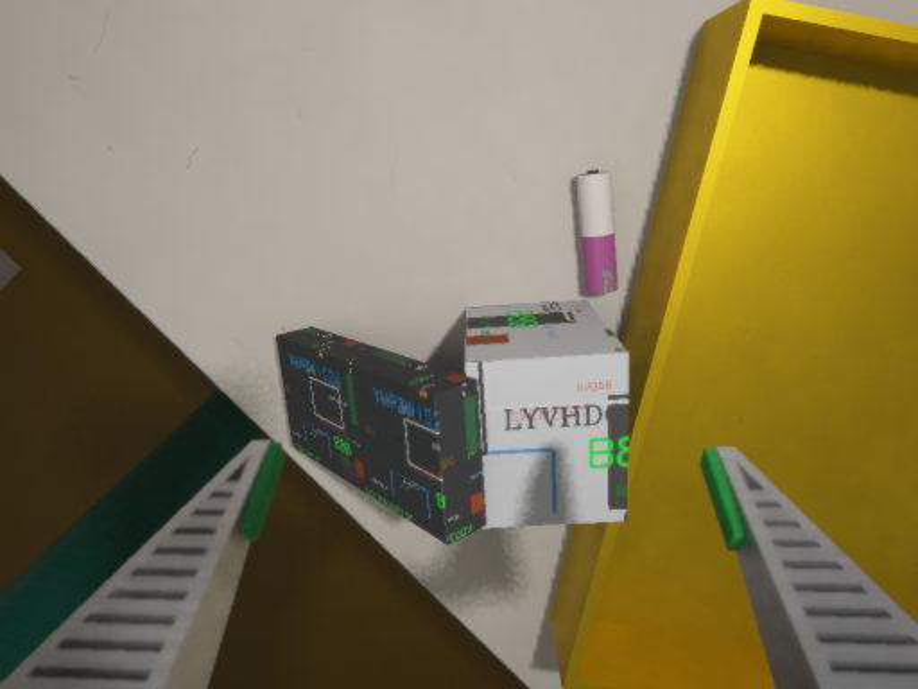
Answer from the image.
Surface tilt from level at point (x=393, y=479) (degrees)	49
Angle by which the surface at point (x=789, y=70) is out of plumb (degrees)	90
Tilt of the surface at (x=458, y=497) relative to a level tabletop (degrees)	41
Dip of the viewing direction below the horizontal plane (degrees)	74
